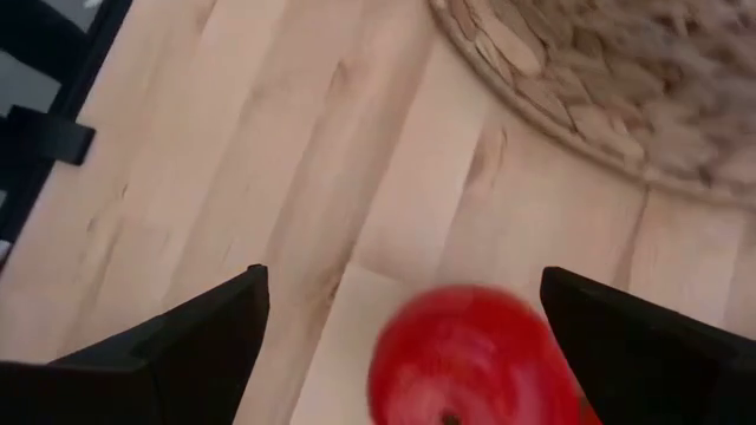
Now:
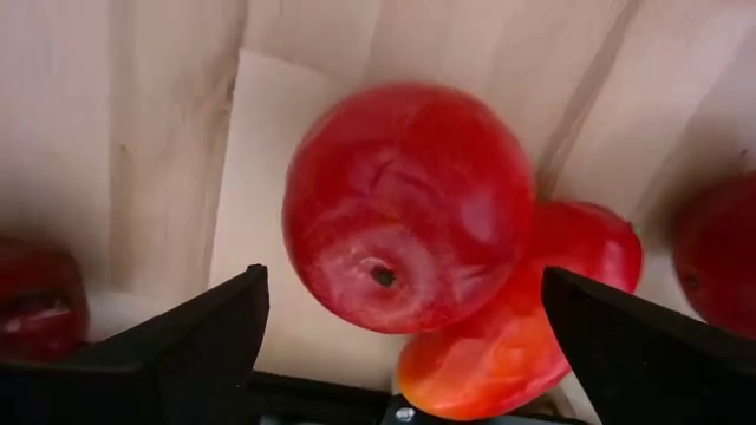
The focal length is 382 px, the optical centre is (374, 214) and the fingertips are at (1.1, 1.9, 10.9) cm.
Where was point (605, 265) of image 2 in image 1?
out of view
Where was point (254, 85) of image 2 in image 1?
[351, 289]
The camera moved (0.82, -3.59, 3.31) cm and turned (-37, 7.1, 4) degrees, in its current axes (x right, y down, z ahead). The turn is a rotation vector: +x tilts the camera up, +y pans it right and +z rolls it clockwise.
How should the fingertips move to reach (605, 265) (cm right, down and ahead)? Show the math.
Match in image 1: out of view, so can't triangulate
Depth ≈ 13.8 cm
Right of the camera = (x − centre x) × depth ÷ focal length = (605 − 374) × 13.8 ÷ 382 = 8.3 cm
Down from the camera = (y − centre y) × depth ÷ focal length = (265 − 214) × 13.8 ÷ 382 = 1.8 cm
From the fingertips = (right, down, depth) − fingertips = (8.3, 1.8, 13.8) − (1.1, 1.9, 10.9) = (7.2, -0.1, 2.9) cm
Is that point where the fingertips would close? no
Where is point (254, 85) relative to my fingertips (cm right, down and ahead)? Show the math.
Match in image 1: (351, 289)
Lens distortion: small
Corrected for the turn = (351, 289) rotated by (37, -7.1, -4) degrees = (293, 31)
Disparity in y = 31 − 85 = -54 px
Pixels from centre = 31 − 214 = -183 px
Depth = (focal length × move down − pixels from centre × move ahead) ÷ disparity = (382 × (-3.59) − (-183) × 3.31) ÷ (-54) = (-1371.38 − (-605.73)) ÷ (-54) = -765.65 ÷ (-54) = 14.2 cm
Right of the camera = (x − centre x) × depth ÷ focal length = (254 − 374) × 14.2 ÷ 382 = -4.5 cm
Down from the camera = (y − centre y) × depth ÷ focal length = (85 − 214) × 14.2 ÷ 382 = -4.8 cm
From the fingertips = (right, down, depth) − fingertips = (-4.5, -4.8, 14.2) − (1.1, 1.9, 10.9) = (-5.6, -6.7, 3.3) cm
Is that point where the fingertips would close? no
